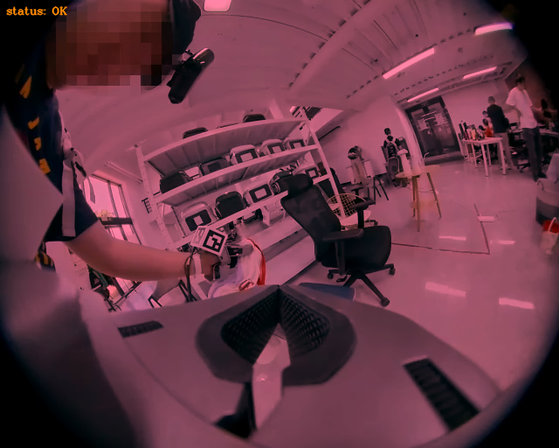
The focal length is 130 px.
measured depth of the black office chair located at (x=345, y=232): 0.7 m
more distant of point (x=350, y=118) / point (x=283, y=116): point (x=350, y=118)
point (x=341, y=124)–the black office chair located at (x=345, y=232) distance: 5.0 m
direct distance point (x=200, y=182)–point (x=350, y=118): 5.0 m
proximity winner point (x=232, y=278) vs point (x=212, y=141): point (x=232, y=278)
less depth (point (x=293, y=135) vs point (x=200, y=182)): point (x=200, y=182)
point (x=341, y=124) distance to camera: 3.8 m
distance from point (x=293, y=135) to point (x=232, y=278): 2.3 m
